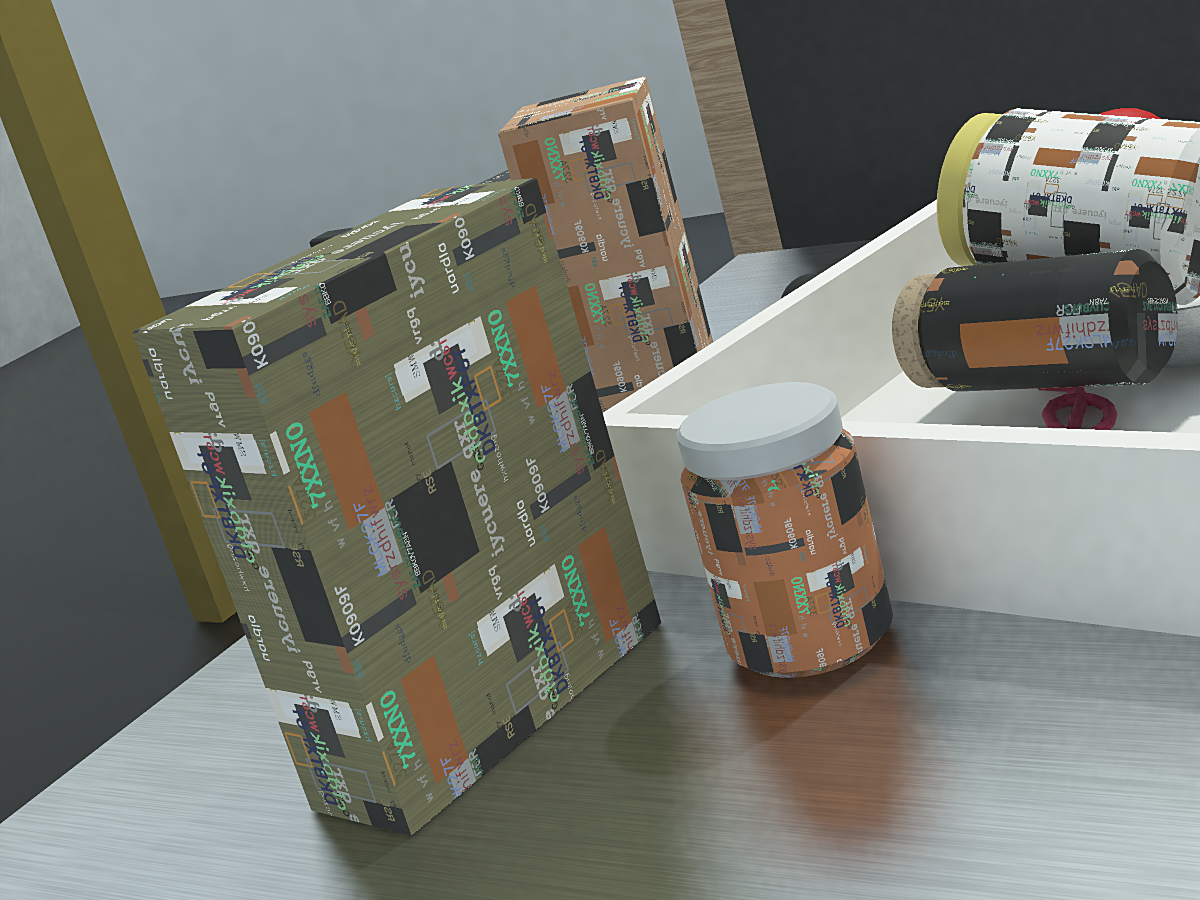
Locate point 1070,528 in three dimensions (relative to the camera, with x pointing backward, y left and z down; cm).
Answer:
(-62.5, -17.5, 2.9)

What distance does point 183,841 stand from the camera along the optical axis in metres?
0.67

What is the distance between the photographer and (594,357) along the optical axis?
878mm

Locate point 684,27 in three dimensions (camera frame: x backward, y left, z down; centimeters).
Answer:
(-220.3, -11.1, -55.5)

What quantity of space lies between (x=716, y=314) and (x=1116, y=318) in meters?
0.45

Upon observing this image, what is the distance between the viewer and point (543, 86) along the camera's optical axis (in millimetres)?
4377

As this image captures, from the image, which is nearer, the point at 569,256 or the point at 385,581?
the point at 385,581

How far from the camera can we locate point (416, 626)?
24.51 inches

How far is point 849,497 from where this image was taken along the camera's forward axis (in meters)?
0.64

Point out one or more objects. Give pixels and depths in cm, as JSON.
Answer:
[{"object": "box", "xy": [614, 230], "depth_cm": 85.1}]

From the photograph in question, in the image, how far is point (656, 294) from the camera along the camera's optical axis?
861mm

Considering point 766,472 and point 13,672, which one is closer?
point 766,472

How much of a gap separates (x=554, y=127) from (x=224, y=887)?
0.40 metres

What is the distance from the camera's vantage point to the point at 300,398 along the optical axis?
1.899 feet

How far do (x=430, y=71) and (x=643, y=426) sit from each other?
12.832ft

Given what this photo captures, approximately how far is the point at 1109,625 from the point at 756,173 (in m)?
1.67

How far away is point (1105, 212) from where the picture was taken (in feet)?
2.56
